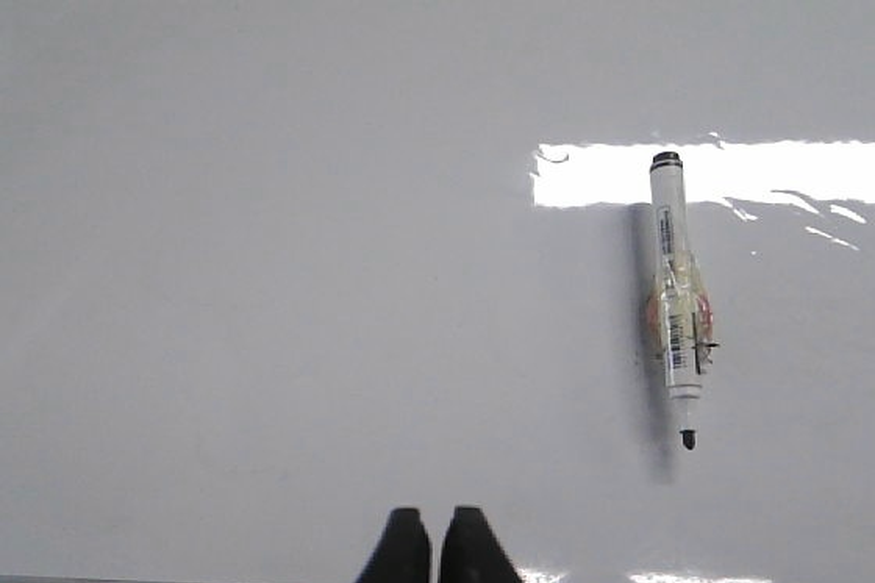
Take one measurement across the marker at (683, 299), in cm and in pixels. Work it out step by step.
Actual size ≈ 2.4 cm
Opposite edges: (650, 306), (705, 295)
Size in pixels = √((705 - 650)² + (306 - 295)²) = 56 px
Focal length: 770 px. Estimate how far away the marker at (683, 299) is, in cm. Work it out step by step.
Distance from the camera = focal length × actual size / size in pixels = 770 × 2.4 / 56 = 33.0 cm
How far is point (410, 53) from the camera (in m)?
0.407
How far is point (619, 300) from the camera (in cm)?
36.2
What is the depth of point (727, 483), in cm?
33.2
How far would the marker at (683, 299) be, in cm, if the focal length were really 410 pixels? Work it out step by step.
Distance from the camera = focal length × actual size / size in pixels = 410 × 2.4 / 56 = 17.6 cm
